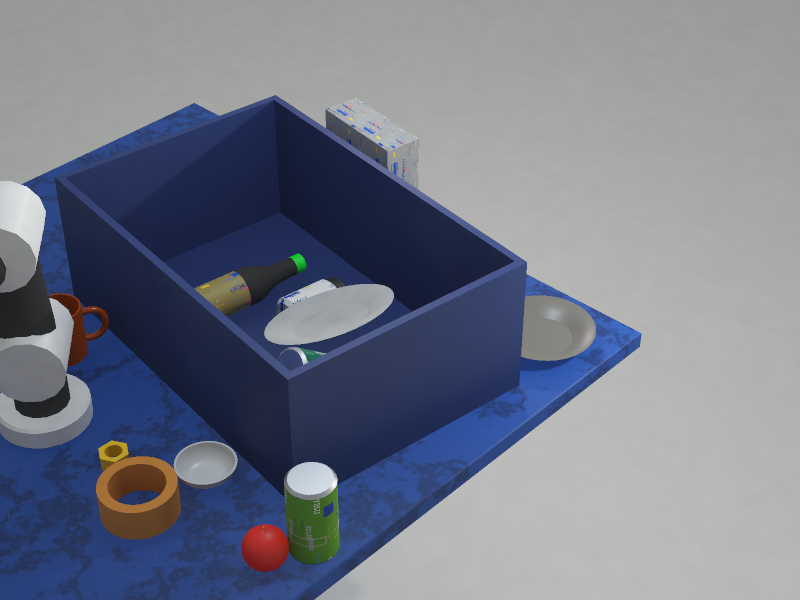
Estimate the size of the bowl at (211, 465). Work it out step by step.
Actual size ≈ 8.3 cm
Edges: (174, 465), (236, 465)
Apparent size = 236 - 174 = 62 px
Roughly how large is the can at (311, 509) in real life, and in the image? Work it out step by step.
Actual size ≈ 13.1 cm
Edges: (310, 462), (313, 563)
Apparent size = sqrt((313 - 310)^2 + (563 - 462)^2) = 101 px
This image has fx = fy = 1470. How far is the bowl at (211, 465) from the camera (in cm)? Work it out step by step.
Depth = focal length * actual size / apparent size = 1470 * 8.3 / 62 = 196.8 cm
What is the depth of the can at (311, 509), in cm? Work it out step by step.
Depth = focal length * actual size / apparent size = 1470 * 13.1 / 101 = 190.7 cm
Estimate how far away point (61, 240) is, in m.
2.433
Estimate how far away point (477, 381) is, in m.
2.065
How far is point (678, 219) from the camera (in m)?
4.014
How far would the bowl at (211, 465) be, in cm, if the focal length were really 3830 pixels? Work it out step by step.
Depth = focal length * actual size / apparent size = 3830 * 8.3 / 62 = 512.7 cm
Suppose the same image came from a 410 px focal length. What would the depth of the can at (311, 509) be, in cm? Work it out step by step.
Depth = focal length * actual size / apparent size = 410 * 13.1 / 101 = 53.2 cm
